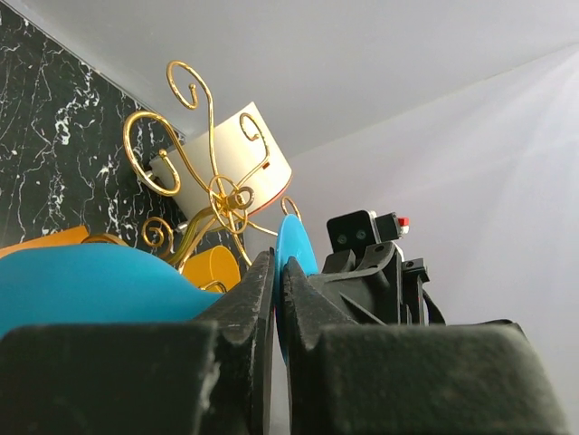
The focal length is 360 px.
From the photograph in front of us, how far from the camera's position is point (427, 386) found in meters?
0.031

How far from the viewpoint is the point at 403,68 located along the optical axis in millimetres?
834

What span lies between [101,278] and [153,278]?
22mm

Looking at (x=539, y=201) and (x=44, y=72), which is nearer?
(x=44, y=72)

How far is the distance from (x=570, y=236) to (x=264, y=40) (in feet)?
2.364

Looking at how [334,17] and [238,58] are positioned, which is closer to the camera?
[334,17]

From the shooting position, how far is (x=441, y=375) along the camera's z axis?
0.031 m

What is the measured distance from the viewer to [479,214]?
0.769 meters

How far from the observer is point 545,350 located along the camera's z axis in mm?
649

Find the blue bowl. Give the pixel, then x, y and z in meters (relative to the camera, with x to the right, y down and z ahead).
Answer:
(86, 284), at (-0.082, 0.027, 0.147)

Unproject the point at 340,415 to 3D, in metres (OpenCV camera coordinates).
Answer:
(0.005, 0.016, 0.029)

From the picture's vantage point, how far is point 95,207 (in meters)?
0.579

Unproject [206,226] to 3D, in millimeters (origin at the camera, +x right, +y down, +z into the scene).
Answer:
(-73, 6, 339)

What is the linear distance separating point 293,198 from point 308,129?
20.0cm

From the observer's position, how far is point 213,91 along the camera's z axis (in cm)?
82.5

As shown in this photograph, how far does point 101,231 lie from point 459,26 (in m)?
0.818

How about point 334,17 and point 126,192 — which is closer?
point 126,192

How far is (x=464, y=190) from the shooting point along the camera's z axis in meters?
0.803
